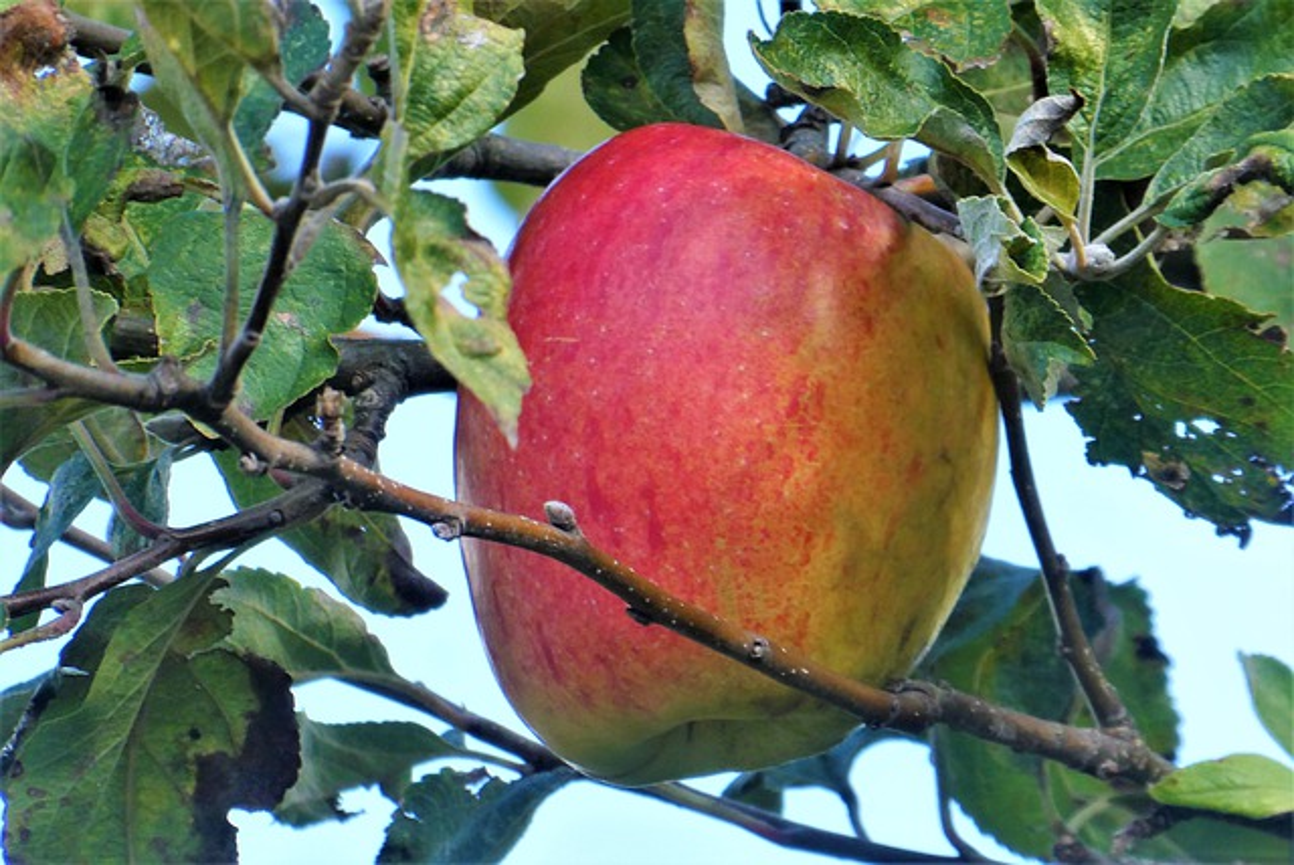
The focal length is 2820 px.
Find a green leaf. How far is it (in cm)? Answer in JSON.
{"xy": [1046, 690], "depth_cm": 47.1}
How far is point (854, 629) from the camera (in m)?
0.360
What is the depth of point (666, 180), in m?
0.367
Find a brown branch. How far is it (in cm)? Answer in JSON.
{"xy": [751, 643], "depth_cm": 33.7}
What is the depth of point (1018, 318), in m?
0.343
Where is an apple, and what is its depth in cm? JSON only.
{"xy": [728, 445], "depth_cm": 35.3}
